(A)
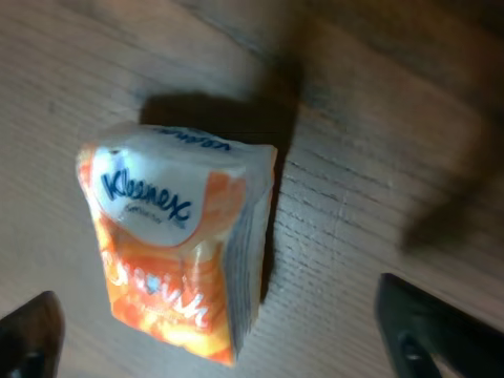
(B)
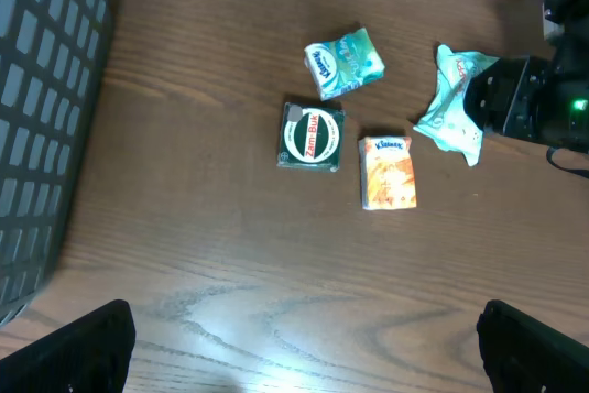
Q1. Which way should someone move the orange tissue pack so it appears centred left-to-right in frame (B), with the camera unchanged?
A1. left

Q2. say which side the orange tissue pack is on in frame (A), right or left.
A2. left

